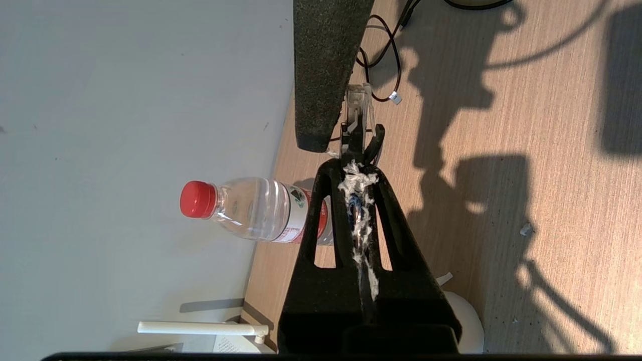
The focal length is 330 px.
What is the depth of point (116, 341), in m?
0.413
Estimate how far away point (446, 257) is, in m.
0.332
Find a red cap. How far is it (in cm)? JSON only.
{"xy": [199, 192], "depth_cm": 28.2}
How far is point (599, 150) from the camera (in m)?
0.266
